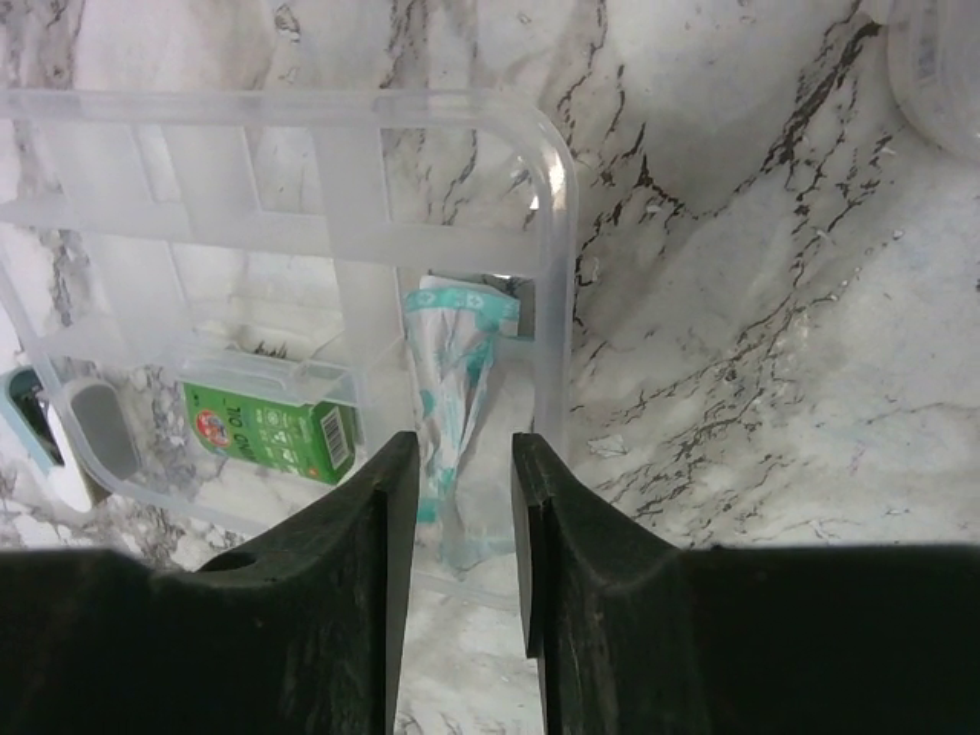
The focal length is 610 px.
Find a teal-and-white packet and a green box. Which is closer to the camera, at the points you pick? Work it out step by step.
Teal-and-white packet: pixel (454, 369), depth ≈ 17.1 cm
Green box: pixel (270, 431), depth ≈ 19.8 cm
Comparison: 17.1 < 19.8
Answer: teal-and-white packet
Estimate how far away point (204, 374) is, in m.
0.21
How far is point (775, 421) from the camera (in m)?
0.16
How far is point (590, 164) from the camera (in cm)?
14.3
